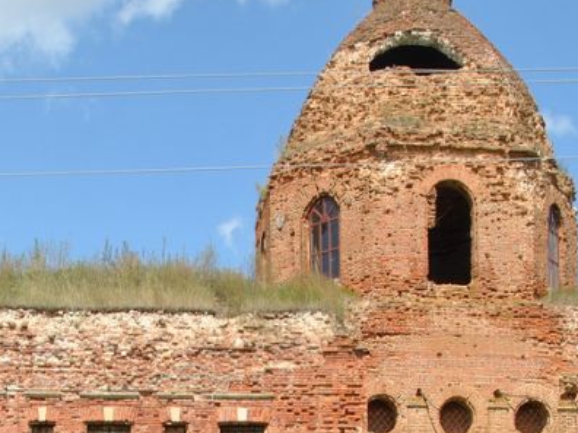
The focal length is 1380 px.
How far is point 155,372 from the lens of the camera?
21.3 meters

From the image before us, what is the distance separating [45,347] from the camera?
21254mm

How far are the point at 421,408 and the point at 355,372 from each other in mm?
5813

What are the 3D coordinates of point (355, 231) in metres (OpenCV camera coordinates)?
(1.38, 0.31, 28.86)

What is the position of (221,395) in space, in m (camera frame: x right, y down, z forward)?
(-1.05, 2.77, 21.19)

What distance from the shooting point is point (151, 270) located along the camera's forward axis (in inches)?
917

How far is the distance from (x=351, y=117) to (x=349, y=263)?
3.38 metres

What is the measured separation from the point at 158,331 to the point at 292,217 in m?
9.04

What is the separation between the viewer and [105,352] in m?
21.3

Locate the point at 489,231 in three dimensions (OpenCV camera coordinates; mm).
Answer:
(4176, 309, 28917)

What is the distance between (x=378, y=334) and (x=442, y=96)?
5.72 m

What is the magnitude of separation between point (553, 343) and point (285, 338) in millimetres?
8501

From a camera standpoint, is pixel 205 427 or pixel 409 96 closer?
pixel 205 427

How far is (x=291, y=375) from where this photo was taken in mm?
21322

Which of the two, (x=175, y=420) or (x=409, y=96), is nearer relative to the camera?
(x=175, y=420)

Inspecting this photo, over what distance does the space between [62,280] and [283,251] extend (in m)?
8.30

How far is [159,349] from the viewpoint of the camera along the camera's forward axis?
2139 centimetres

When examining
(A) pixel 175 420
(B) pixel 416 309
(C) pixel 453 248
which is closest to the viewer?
(A) pixel 175 420

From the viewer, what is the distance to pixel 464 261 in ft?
109

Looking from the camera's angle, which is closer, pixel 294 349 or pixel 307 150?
pixel 294 349

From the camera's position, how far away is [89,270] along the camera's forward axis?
75.9ft

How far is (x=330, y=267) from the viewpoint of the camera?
96.5 feet

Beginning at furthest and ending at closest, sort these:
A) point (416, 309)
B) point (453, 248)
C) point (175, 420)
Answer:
point (453, 248)
point (416, 309)
point (175, 420)
